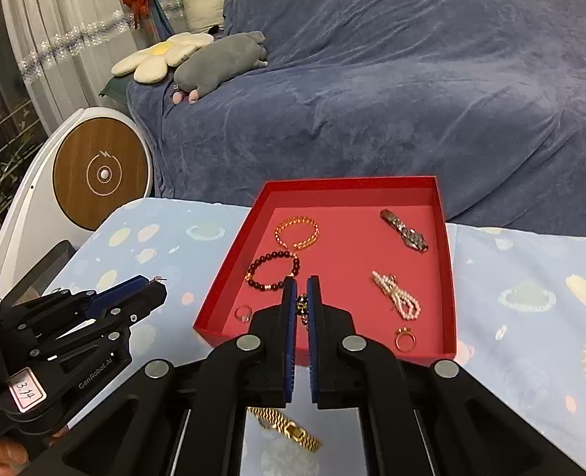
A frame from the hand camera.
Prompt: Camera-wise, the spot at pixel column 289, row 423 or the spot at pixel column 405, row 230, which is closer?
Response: The spot at pixel column 289, row 423.

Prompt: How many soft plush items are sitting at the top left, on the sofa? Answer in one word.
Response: Two

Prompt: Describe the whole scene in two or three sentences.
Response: A black gripper reaches over a red tray holding bracelets and other small jewellery pieces, with a gold piece lying outside it. The tray rests on a pale blue surface with a light pattern. Behind it is a sofa with a blue-grey cover and plush items on it.

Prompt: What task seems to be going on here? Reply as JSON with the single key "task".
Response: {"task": "sorting jewellery with a tray"}

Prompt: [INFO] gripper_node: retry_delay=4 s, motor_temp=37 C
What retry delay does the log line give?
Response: The retry delay is 4 s.

